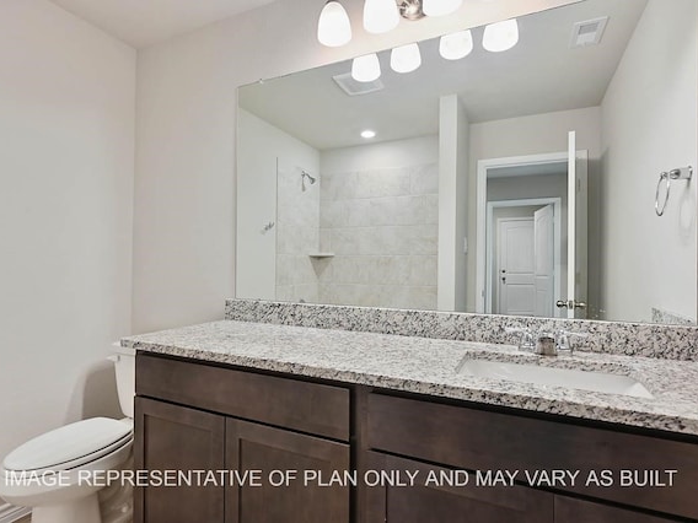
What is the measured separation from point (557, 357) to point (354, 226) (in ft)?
2.98

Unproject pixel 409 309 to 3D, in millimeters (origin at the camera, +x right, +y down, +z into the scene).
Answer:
(240, 193, 1543)

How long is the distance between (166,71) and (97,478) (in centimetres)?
198

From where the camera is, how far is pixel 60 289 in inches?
74.1

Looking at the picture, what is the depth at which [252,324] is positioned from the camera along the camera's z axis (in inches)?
69.8

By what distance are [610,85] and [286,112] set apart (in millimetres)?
1277

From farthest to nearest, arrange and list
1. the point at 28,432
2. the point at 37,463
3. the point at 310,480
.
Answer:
the point at 28,432
the point at 37,463
the point at 310,480

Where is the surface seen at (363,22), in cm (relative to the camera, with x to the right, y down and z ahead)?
(6, -100, 162)

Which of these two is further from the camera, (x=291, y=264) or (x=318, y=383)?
(x=291, y=264)

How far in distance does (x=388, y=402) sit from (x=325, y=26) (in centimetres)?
142

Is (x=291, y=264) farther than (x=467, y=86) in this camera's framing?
Yes

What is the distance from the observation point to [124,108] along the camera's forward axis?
217cm

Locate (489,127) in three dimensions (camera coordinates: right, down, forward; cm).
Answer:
(52, -50, 145)

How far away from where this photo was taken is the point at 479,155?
57.8 inches

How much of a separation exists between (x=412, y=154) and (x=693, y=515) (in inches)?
51.4

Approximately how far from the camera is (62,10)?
186 cm

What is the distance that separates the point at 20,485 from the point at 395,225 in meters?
1.63

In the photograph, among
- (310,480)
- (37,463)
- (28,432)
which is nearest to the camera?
(310,480)

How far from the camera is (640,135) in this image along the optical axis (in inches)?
49.5

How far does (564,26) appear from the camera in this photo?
52.4 inches

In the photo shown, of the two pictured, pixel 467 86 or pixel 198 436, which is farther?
pixel 467 86

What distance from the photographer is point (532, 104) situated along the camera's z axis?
54.7 inches

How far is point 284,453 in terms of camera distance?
1.08m
